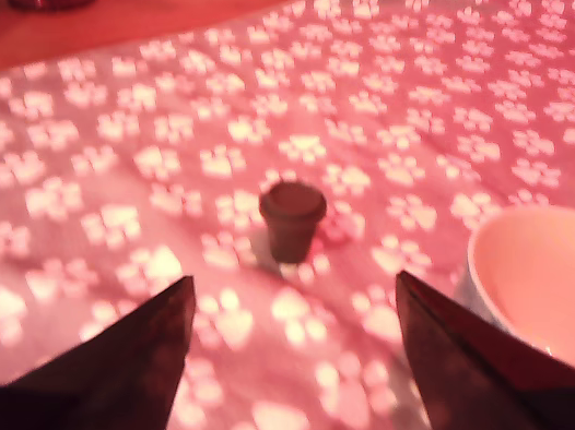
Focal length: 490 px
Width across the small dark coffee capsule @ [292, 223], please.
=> 2.8 centimetres
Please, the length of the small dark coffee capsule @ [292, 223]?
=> 4.5 centimetres
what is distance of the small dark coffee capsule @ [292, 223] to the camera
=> 24.8 centimetres
